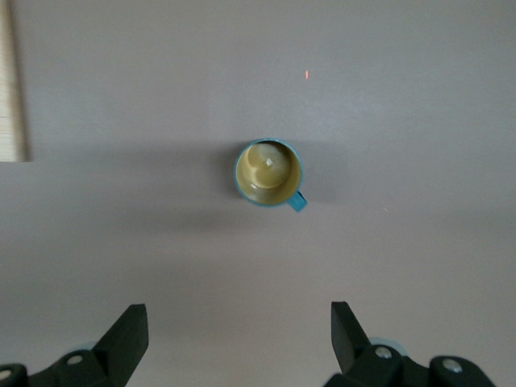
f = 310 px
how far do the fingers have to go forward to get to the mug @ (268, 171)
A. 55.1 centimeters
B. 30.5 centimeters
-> B. 30.5 centimeters
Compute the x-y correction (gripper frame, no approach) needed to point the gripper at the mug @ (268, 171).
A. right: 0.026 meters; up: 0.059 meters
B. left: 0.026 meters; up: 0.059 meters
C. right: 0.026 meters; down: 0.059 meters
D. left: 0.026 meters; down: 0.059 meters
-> A. right: 0.026 meters; up: 0.059 meters
